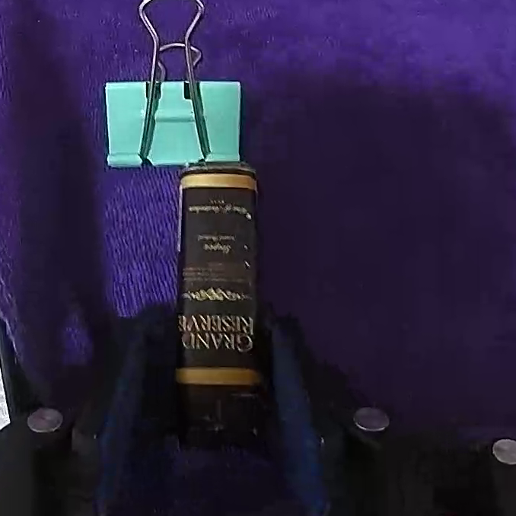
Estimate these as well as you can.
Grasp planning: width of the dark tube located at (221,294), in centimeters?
I'd put it at 2.1 centimeters.
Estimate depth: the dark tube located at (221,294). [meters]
It's 0.122 meters away.
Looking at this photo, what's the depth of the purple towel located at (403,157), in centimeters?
About 15.2 centimeters from the camera.
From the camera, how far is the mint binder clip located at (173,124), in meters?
Around 0.140 meters.
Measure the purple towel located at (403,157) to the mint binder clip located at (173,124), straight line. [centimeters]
Estimated: 8.0 centimeters.
